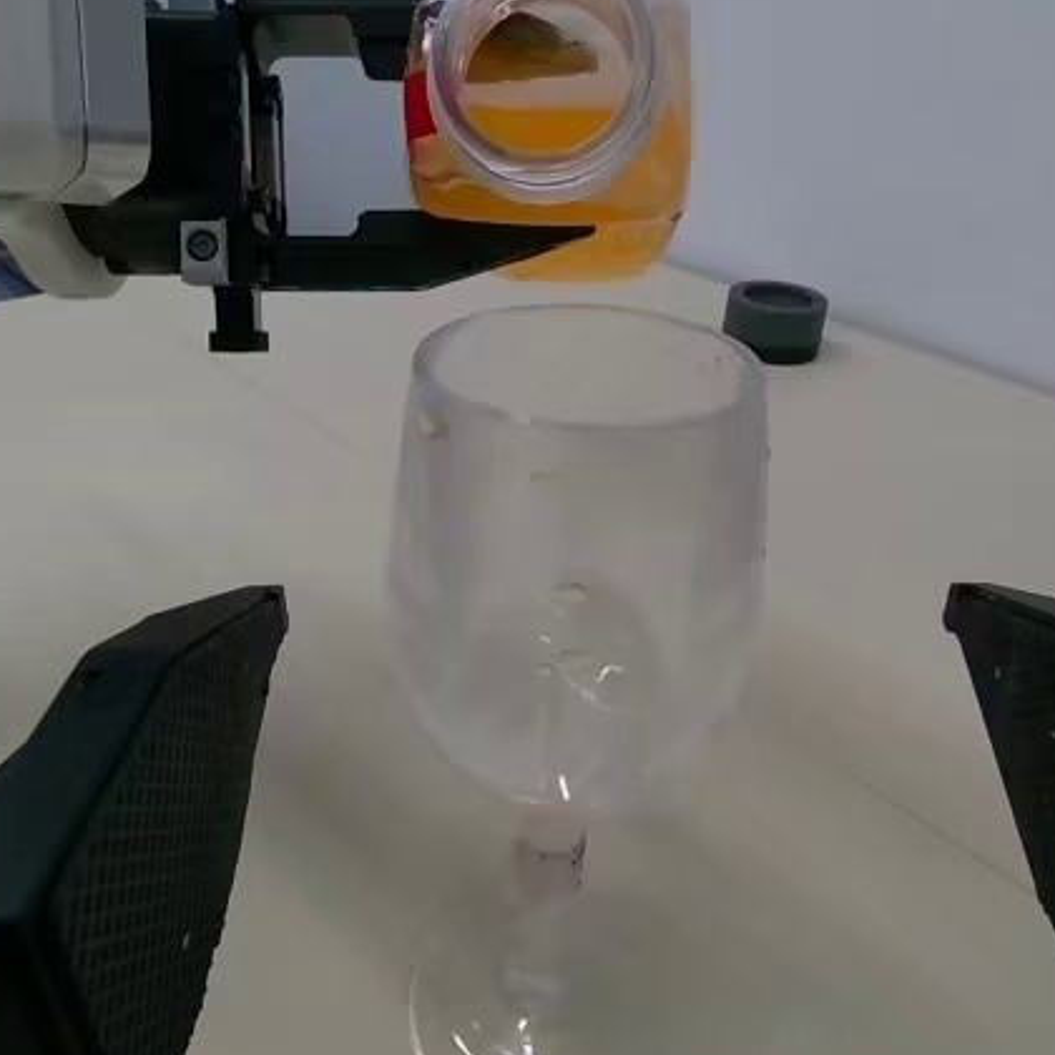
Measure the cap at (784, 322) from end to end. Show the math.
Real size ≈ 6.0 cm
Opposite edges: (724, 322), (822, 322)
Size in the image = 822 - 724 = 98 px
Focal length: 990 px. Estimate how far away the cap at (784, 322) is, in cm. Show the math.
Depth = focal length · real size / size in the image = 990 · 6.0 / 98 = 60.6 cm
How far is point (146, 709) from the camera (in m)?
0.07
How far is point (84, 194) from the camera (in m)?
0.17
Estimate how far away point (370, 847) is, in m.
0.29
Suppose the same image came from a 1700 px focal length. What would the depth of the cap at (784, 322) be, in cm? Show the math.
Depth = focal length · real size / size in the image = 1700 · 6.0 / 98 = 104.1 cm
